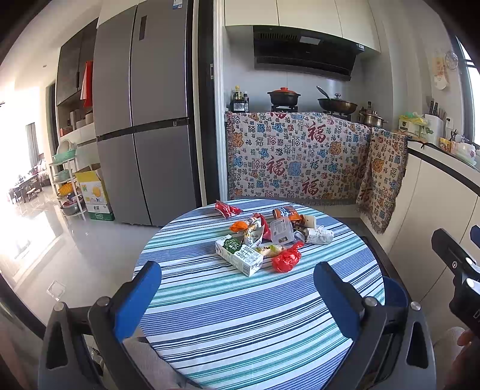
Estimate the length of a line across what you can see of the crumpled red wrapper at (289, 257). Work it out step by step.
Real size ≈ 5.0 cm
Edge pixels: (283, 249), (296, 265)
Apparent size = √((296 − 283)² + (265 − 249)²) = 21 px
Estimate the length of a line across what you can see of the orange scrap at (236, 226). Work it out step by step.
Real size ≈ 5.5 cm
Edge pixels: (229, 228), (248, 224)
Apparent size = √((248 − 229)² + (228 − 224)²) = 19 px
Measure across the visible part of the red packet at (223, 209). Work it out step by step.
Real size ≈ 8.1 cm
Edge pixels: (215, 206), (237, 215)
Apparent size = √((237 − 215)² + (215 − 206)²) = 24 px
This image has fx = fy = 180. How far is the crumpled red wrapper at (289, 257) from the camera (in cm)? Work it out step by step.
Depth = focal length × real size / apparent size = 180 × 5.0 / 21 = 42.9 cm
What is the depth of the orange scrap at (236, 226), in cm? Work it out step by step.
Depth = focal length × real size / apparent size = 180 × 5.5 / 19 = 52.1 cm
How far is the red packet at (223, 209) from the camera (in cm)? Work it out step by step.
Depth = focal length × real size / apparent size = 180 × 8.1 / 24 = 60.8 cm
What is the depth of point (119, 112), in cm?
99.7
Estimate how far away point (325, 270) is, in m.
0.096
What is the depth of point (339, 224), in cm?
58.3
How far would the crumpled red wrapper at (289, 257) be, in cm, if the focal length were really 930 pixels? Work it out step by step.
Depth = focal length × real size / apparent size = 930 × 5.0 / 21 = 221.4 cm
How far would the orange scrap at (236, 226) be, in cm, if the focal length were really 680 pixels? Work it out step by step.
Depth = focal length × real size / apparent size = 680 × 5.5 / 19 = 196.8 cm
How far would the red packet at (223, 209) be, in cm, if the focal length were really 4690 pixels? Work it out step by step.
Depth = focal length × real size / apparent size = 4690 × 8.1 / 24 = 1582.9 cm
